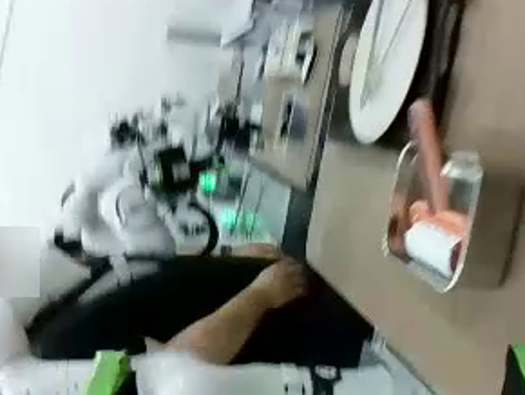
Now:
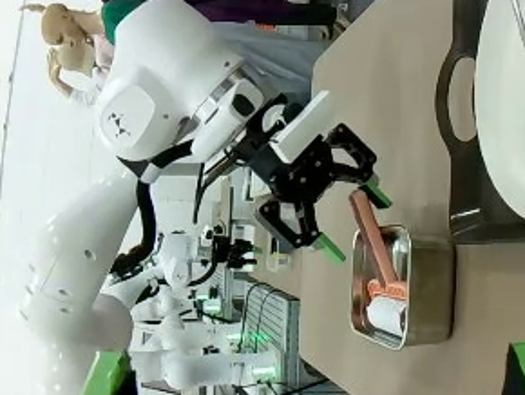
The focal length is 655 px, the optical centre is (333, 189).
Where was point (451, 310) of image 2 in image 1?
[508, 257]
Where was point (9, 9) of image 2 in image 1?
out of view
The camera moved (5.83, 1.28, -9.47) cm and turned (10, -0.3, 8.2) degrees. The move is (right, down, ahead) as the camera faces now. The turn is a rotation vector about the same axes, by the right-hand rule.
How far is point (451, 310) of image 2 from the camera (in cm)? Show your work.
In image 1: (508, 257)
Lens distortion: too large to triangulate
Estimated depth ~ 65.6 cm
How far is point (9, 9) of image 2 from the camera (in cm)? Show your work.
In image 1: out of view, so can't triangulate
Estimated depth ~ 405.2 cm
